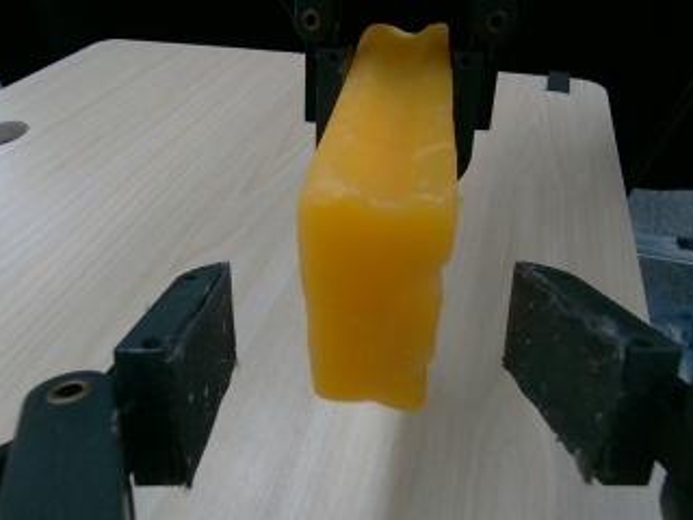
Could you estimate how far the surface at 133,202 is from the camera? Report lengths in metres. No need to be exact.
Looks like 0.33 m.
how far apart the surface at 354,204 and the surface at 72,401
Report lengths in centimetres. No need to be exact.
That's roughly 6 cm.
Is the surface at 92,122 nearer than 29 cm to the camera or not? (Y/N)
N
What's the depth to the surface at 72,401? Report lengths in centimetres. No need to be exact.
Looks like 6 cm.
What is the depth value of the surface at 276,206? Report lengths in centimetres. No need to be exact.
33 cm, roughly.
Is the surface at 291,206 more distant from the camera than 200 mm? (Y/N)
Y
